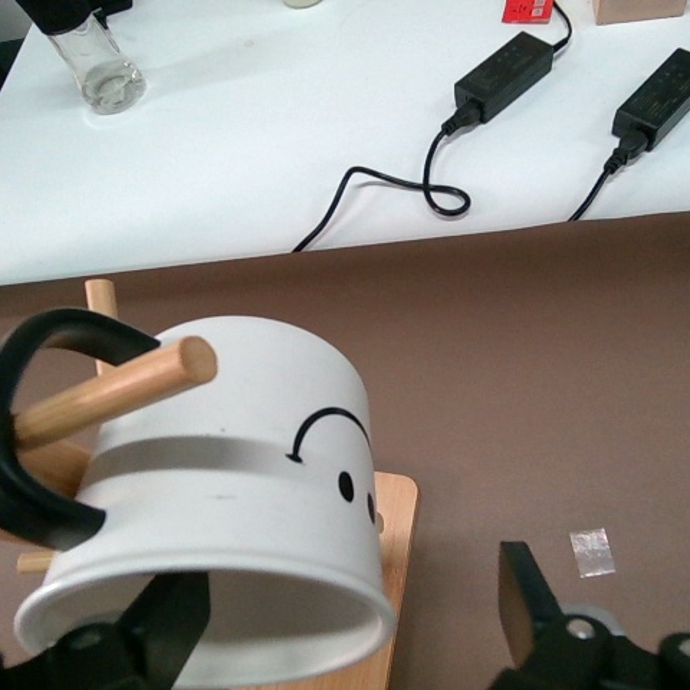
Q: Up or down from the gripper's aim in the wrist cam: how far to the cup @ (x=235, y=482) in inches? Return JSON. Use signs: + is down.
A: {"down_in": -1.3}
Q: Relative to my fingertips, how far to the side is the cup @ (x=235, y=482) in inches? Return JSON. Use signs: + is left.
A: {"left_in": 1.0}
Q: From the camera, how far is the cup @ (x=235, y=482) in inches? Return JSON.
A: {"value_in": 5.2}
